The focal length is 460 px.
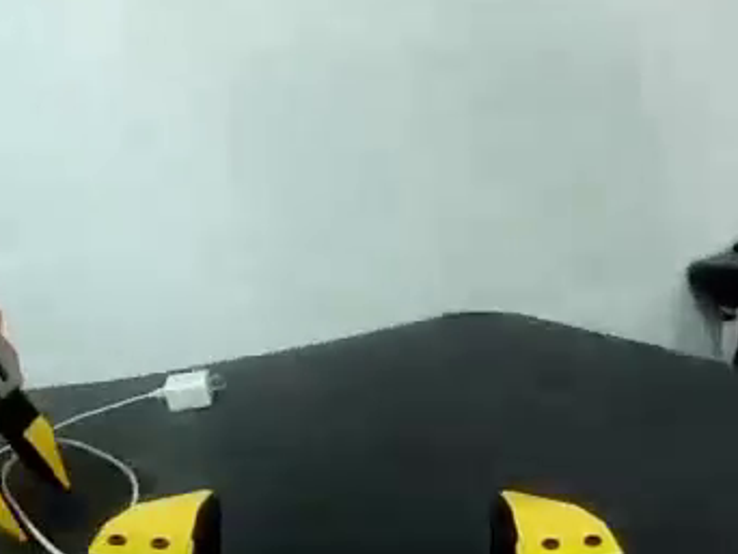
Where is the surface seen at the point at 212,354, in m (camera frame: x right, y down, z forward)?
(-0.230, 0.114, 0.640)

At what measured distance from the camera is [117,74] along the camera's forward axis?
578mm

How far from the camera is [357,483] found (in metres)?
0.25

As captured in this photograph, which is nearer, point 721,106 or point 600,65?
point 600,65

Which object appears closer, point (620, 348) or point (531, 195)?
point (620, 348)

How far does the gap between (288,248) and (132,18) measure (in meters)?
0.46

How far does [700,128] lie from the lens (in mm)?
836

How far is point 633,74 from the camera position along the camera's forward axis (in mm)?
783

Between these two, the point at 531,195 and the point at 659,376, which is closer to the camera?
the point at 659,376

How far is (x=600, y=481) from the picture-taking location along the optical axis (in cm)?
20.1

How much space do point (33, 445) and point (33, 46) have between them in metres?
0.69

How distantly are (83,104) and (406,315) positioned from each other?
2.004 ft

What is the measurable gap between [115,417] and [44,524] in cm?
22.3

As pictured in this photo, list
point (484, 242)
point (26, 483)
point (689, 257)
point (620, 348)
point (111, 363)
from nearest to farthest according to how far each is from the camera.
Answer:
1. point (26, 483)
2. point (620, 348)
3. point (111, 363)
4. point (484, 242)
5. point (689, 257)

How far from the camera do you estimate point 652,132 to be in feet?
2.62

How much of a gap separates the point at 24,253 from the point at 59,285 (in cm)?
8.3

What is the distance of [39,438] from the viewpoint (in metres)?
0.20

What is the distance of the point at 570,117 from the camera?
2.463 feet

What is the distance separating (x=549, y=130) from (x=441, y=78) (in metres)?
0.22

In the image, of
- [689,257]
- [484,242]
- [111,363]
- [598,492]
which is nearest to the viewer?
[598,492]

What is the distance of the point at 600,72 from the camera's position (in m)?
0.76

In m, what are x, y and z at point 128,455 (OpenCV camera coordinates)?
(-0.195, 0.145, 0.314)

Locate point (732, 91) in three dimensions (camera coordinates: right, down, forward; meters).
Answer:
(0.988, -0.508, 0.869)
